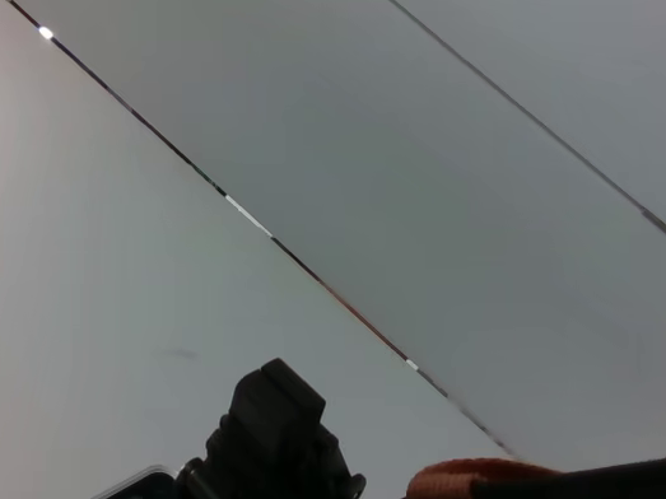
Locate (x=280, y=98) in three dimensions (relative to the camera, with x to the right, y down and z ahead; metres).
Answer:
(-0.046, -0.133, 0.683)

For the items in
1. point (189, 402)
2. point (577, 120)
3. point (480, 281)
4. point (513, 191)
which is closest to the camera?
point (577, 120)

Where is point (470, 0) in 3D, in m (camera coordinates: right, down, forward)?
(0.086, -0.155, 0.492)

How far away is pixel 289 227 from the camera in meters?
0.813

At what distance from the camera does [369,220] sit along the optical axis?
71.2 cm

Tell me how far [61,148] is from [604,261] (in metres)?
0.589

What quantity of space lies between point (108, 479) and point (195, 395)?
0.374 ft

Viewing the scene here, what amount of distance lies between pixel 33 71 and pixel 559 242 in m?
0.625

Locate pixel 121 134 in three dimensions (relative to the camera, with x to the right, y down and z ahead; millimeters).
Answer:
(-239, -130, 873)

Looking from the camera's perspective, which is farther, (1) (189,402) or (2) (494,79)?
(1) (189,402)

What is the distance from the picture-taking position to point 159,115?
0.843 meters

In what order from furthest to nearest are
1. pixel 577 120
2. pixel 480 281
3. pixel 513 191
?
pixel 480 281, pixel 513 191, pixel 577 120

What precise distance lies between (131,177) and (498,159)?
453 mm

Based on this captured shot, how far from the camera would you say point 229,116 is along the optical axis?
0.754 m

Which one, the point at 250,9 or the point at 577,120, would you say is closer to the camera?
the point at 577,120

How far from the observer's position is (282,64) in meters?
0.652

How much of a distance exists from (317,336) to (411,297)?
130 mm

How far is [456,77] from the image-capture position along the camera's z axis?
21.17 inches

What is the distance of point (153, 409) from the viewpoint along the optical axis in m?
0.769

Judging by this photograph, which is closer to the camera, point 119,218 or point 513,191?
point 513,191

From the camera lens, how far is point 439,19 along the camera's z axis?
0.515 m

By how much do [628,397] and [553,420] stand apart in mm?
104

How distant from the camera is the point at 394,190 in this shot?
2.170 feet
